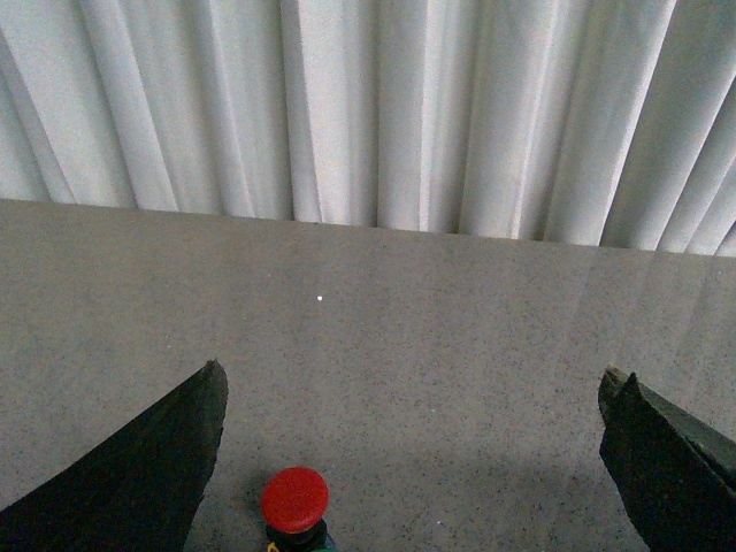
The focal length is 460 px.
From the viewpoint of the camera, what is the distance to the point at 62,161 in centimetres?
68.4

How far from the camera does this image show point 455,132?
2.096ft

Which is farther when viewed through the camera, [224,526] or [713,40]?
[713,40]

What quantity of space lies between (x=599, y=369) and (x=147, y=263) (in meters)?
0.56

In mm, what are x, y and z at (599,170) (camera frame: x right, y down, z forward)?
(309, -149, 606)

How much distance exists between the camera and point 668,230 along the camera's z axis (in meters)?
0.65

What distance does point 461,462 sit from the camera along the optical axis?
1.165ft

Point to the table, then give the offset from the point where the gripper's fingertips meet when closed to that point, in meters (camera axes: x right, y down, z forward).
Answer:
(460,312), offset (0.098, 0.013, 0.429)

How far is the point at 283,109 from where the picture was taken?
631mm

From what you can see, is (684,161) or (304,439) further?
(684,161)

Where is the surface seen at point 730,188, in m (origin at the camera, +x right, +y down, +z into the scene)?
(0.481, -0.125, 0.601)

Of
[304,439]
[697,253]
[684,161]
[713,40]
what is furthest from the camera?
[697,253]

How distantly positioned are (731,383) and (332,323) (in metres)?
0.40

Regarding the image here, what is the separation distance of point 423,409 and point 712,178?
1.655 ft

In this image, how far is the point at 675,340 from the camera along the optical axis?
49.2cm

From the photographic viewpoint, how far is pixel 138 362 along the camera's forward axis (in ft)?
1.47

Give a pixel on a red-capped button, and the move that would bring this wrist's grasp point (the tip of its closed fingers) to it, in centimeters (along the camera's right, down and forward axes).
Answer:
[296,500], offset (-4.6, 9.2, 13.6)

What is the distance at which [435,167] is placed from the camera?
0.66 metres

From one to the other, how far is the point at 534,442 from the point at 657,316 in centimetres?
27.1
